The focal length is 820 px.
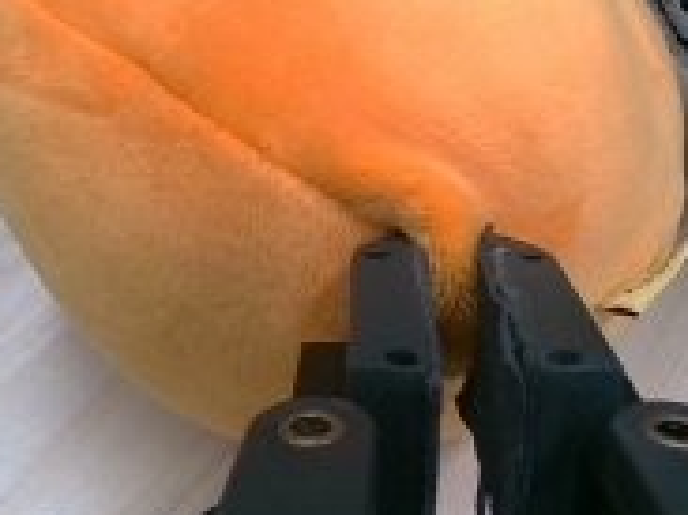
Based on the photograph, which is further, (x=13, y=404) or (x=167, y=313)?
(x=13, y=404)

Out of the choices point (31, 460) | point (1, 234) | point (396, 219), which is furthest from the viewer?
point (1, 234)

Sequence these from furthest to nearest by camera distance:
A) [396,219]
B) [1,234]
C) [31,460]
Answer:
[1,234] → [31,460] → [396,219]

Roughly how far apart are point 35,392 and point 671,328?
0.154 metres

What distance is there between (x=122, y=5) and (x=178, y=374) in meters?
0.048

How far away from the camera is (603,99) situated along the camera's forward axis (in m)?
0.128

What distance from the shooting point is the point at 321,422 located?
73mm

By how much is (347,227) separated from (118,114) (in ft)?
0.100

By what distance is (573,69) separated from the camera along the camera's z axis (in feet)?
0.409

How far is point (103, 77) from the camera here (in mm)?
98

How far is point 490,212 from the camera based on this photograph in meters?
0.099

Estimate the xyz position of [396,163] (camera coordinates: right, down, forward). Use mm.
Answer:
(6, -11, 93)

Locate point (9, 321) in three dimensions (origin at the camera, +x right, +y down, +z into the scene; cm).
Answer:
(-7.5, 1.4, 18.6)

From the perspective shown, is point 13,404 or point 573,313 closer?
point 573,313

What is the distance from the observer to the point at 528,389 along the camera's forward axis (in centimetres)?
7.5

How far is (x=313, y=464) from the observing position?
0.067 metres

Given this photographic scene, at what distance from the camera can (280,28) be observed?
3.74 inches

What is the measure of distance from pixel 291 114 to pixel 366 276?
2.2cm

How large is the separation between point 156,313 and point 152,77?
0.029 meters

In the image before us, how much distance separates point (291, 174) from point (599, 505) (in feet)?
0.161

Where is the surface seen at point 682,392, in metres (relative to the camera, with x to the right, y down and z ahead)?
(0.083, 0.033, 0.196)

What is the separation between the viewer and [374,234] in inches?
3.75

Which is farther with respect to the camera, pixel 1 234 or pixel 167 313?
pixel 1 234
